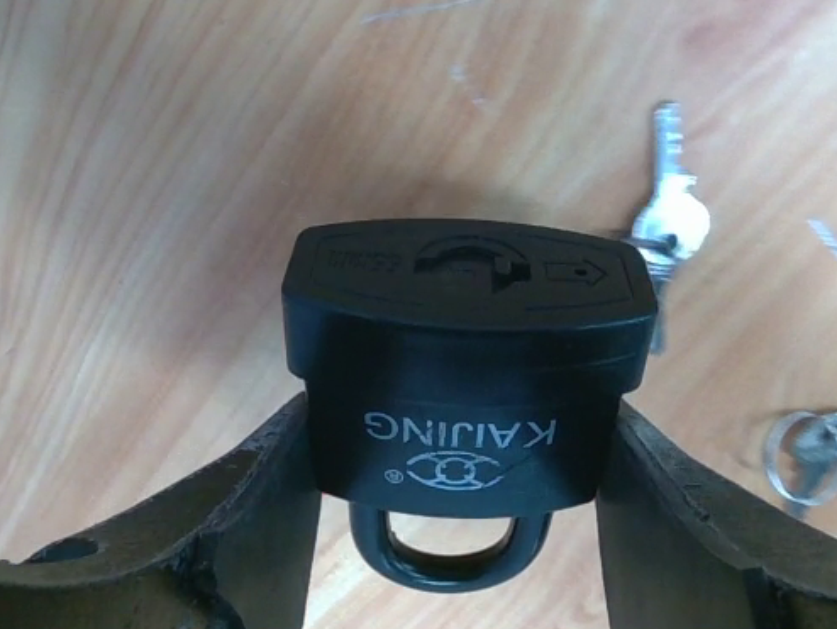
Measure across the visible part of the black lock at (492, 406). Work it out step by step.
Real span ~ 5.1 cm
Endpoints: (309, 406), (617, 406)
Span in the image = 617 - 309 = 308 px
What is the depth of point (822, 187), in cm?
15.0
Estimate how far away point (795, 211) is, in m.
0.15
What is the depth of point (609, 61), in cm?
13.3
